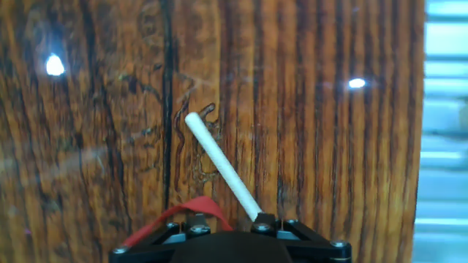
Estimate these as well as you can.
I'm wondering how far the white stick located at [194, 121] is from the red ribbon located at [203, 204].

around 9.5 centimetres

